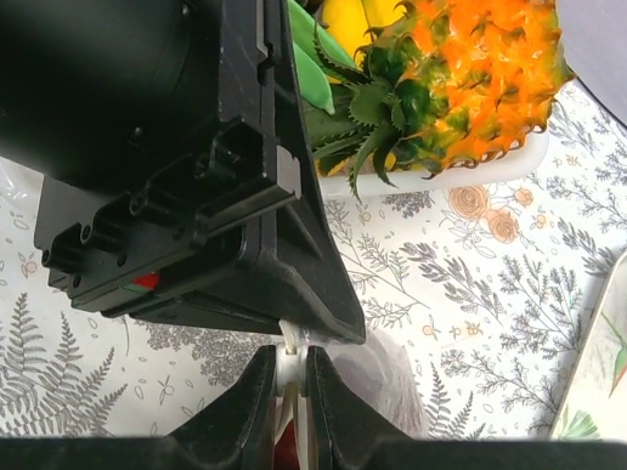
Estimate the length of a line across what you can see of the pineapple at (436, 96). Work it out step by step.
Physical size: about 11.7 cm
Edges: (333, 96), (554, 96)
Size in pixels = 554 - 333 = 221 px
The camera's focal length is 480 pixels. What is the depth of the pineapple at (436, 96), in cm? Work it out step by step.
Distance from the camera = focal length * physical size / size in pixels = 480 * 11.7 / 221 = 25.4 cm
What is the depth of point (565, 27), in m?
0.464
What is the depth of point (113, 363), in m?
0.341
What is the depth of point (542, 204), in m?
0.441
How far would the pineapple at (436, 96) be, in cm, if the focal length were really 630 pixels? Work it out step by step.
Distance from the camera = focal length * physical size / size in pixels = 630 * 11.7 / 221 = 33.4 cm
